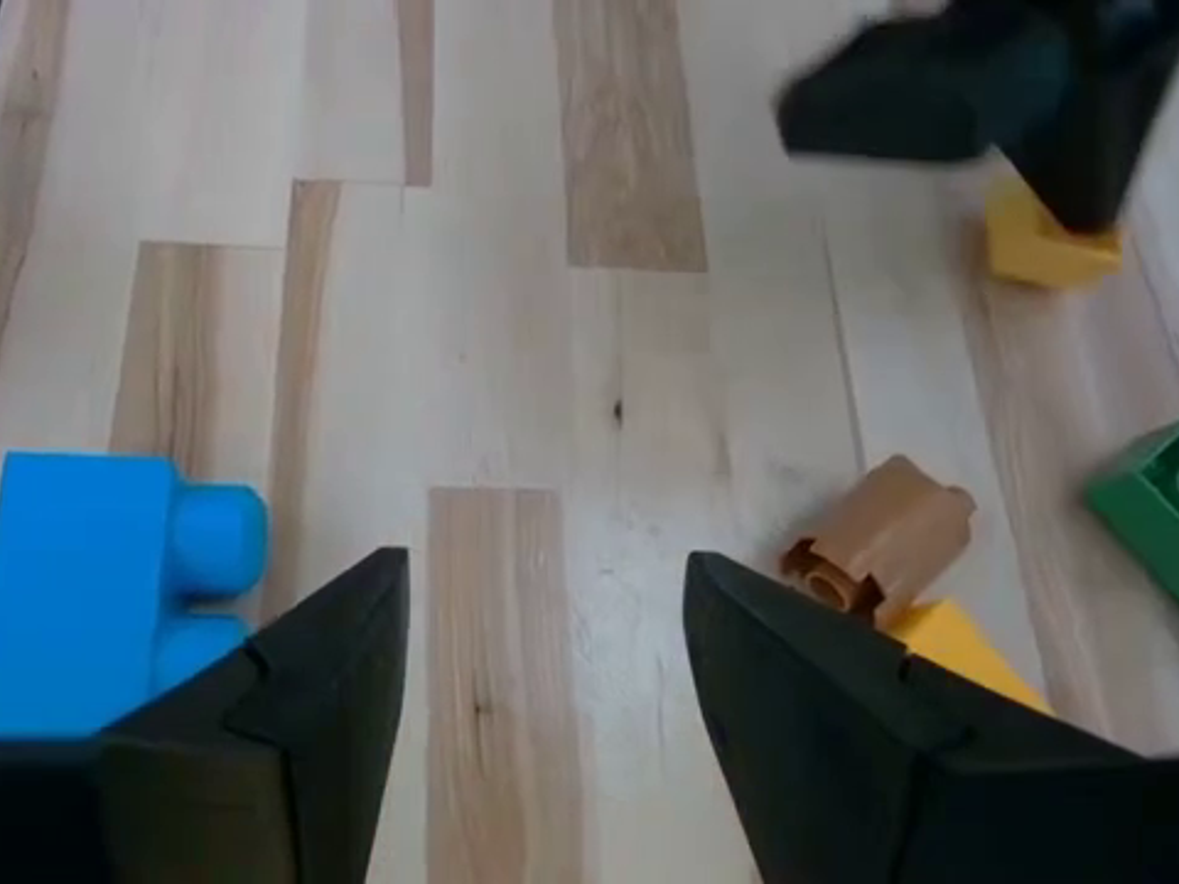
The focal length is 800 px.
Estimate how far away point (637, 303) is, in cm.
25.2
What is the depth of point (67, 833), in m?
0.036
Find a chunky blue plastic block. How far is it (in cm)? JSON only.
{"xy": [121, 541], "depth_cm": 17.8}
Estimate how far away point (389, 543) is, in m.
0.218
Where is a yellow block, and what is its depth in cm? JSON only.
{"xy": [1045, 256], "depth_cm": 25.9}
